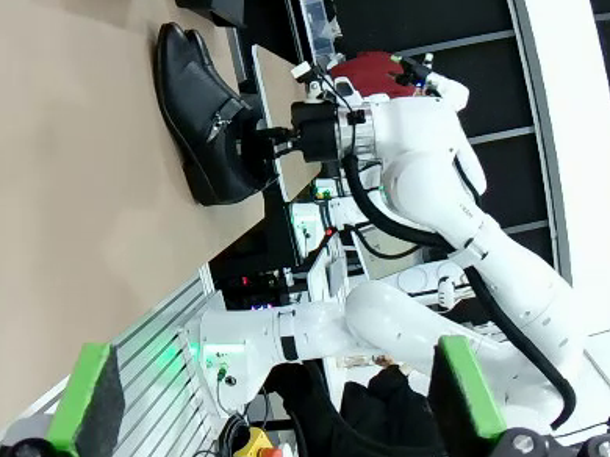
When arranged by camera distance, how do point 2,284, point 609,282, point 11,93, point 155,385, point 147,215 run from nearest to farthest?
1. point 2,284
2. point 11,93
3. point 147,215
4. point 155,385
5. point 609,282

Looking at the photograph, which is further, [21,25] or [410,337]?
[410,337]

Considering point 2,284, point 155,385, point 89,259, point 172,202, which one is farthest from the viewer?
point 155,385

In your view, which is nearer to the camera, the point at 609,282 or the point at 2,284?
the point at 2,284

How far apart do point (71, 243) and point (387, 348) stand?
63.9 cm

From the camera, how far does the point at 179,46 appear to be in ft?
2.42

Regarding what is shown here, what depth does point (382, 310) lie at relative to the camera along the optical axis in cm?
97.2

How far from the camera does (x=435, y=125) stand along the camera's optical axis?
0.76 metres

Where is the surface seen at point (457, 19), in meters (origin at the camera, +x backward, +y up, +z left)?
(-4.383, 1.718, -1.283)

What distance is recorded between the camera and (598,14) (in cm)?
392.5

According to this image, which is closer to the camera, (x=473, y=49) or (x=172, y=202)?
(x=172, y=202)

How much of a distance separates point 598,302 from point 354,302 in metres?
4.12

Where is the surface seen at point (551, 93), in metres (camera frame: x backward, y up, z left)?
(-4.118, 1.045, -1.960)

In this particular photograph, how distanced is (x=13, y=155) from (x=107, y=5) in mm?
293

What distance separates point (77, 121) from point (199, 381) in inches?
24.75

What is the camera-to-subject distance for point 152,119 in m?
0.71

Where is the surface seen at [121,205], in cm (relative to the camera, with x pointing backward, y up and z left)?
(-58.9, 2.3, 19.8)

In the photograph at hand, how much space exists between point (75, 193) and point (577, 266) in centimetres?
455.3

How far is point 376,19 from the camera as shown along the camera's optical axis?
14.825 ft

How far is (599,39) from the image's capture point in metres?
3.97

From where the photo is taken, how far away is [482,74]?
14.545 feet

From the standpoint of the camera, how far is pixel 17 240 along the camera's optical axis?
403 millimetres

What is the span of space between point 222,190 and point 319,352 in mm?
414
